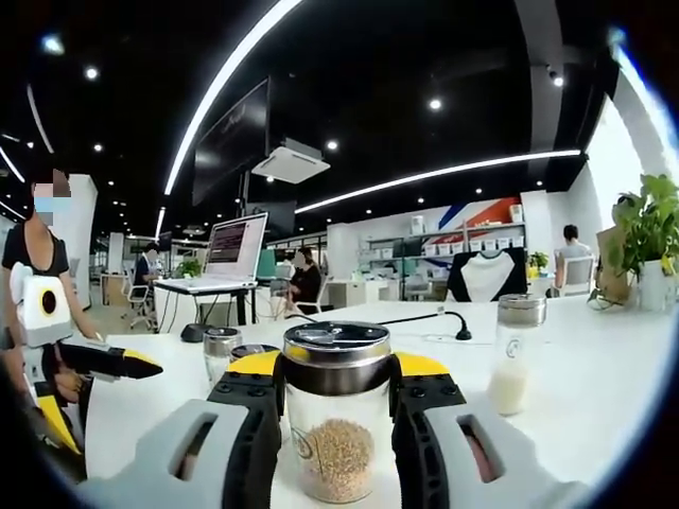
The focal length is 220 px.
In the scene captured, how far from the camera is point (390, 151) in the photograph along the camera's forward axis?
11.366 feet

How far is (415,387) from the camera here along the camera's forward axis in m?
0.071

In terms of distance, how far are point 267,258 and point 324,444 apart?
6.196ft

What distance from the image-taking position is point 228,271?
0.740 meters

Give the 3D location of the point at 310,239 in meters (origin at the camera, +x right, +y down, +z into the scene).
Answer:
(-0.740, -0.411, 6.071)

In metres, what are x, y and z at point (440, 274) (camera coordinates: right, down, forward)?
(2.369, 0.457, 4.746)

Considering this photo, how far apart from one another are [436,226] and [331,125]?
348.0 centimetres

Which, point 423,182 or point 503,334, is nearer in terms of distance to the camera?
point 503,334

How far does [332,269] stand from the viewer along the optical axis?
5.798 m

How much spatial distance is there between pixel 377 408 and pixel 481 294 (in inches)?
43.03

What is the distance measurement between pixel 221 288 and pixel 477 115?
11.285ft

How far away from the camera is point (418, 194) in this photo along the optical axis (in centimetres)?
506.6

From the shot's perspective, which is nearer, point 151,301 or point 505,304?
point 505,304

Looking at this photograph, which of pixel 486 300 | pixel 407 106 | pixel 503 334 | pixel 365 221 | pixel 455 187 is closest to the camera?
pixel 503 334

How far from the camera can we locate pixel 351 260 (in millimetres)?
5751

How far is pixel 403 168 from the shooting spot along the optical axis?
3951 millimetres

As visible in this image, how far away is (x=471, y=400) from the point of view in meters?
0.178

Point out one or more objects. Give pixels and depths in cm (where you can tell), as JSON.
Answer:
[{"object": "white table", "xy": [594, 404]}, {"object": "seasoning bottle", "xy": [338, 441], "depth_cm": 7.6}]
